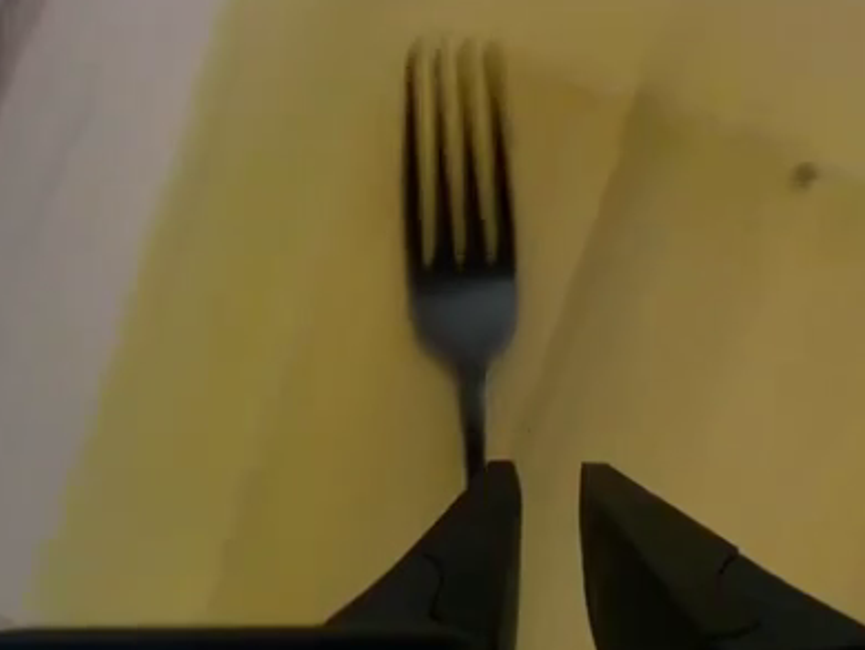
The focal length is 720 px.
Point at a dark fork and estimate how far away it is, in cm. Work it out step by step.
Pixel: (460, 280)
Edges: (408, 263), (512, 258)
Size in pixels = √((512 - 408)² + (263 - 258)²) = 104 px
Physical size ≈ 2.4 cm
Depth = focal length × physical size / size in pixels = 720 × 2.4 / 104 = 16.6 cm
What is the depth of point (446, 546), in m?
0.075
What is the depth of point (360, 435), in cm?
16.9
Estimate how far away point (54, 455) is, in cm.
16.4
